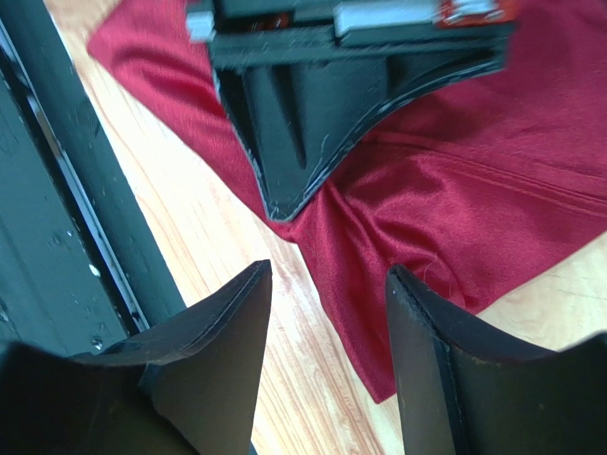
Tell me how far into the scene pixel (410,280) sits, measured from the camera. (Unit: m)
The depth is 0.121 m.
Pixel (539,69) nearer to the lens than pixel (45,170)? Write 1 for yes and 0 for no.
1
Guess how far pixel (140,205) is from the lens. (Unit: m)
Roughly 0.230 m.
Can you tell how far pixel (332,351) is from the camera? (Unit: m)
Approximately 0.222 m.
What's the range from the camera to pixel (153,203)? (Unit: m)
It's 0.229 m away.
